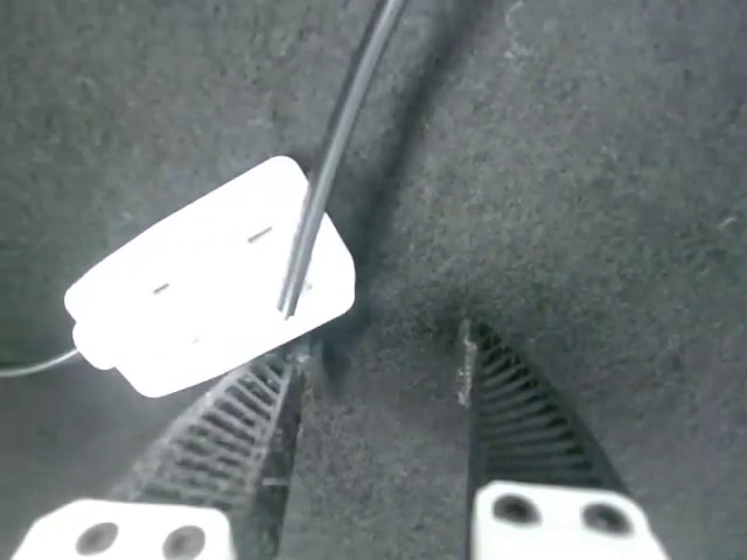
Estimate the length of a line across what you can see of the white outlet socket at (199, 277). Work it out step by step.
True size ≈ 3.4 cm
Endpoints: (165, 217), (247, 361)
Size in pixels = √((247 - 165)² + (361 - 217)²) = 166 px
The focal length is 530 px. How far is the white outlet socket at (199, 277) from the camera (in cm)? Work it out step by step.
Depth = focal length · true size / size in pixels = 530 · 3.4 / 166 = 10.9 cm
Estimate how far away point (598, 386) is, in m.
0.12
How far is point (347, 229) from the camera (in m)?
0.11
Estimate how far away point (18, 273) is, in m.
0.12
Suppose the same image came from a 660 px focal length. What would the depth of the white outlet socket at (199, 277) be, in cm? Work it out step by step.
Depth = focal length · true size / size in pixels = 660 · 3.4 / 166 = 13.5 cm
